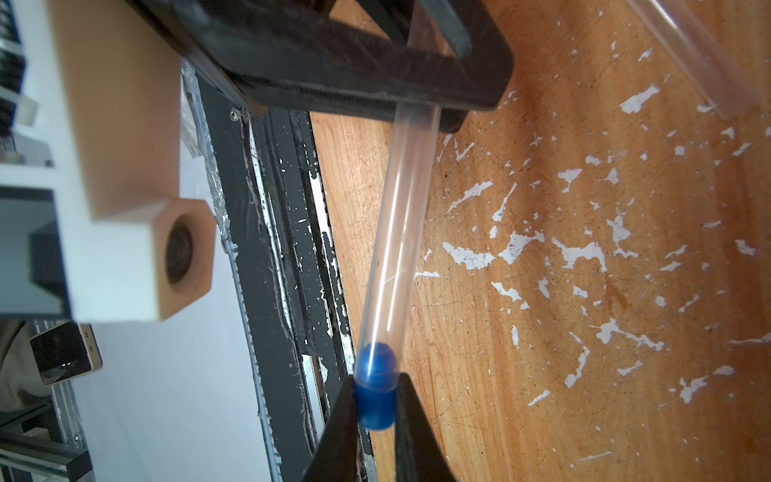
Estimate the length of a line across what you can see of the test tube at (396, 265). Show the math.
True size ≈ 1.5 cm
Opposite edges: (372, 262), (415, 269)
Size in the image = sqrt((415 - 372)^2 + (269 - 262)^2) = 44 px
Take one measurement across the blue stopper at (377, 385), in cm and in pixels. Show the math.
True size ≈ 1.3 cm
Opposite edges: (355, 384), (395, 387)
Size in the image = sqrt((395 - 355)^2 + (387 - 384)^2) = 40 px
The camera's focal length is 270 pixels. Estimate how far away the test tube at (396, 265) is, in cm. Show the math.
Distance = focal length * true size / size in the image = 270 * 1.5 / 44 = 9.2 cm
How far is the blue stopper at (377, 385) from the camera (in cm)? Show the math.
Distance = focal length * true size / size in the image = 270 * 1.3 / 40 = 8.8 cm
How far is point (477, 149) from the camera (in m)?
0.201
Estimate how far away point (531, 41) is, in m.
0.183
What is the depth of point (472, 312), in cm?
21.4
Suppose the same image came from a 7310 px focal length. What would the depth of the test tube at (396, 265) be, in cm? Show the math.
Distance = focal length * true size / size in the image = 7310 * 1.5 / 44 = 249.2 cm
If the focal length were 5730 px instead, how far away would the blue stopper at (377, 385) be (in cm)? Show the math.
Distance = focal length * true size / size in the image = 5730 * 1.3 / 40 = 186.2 cm
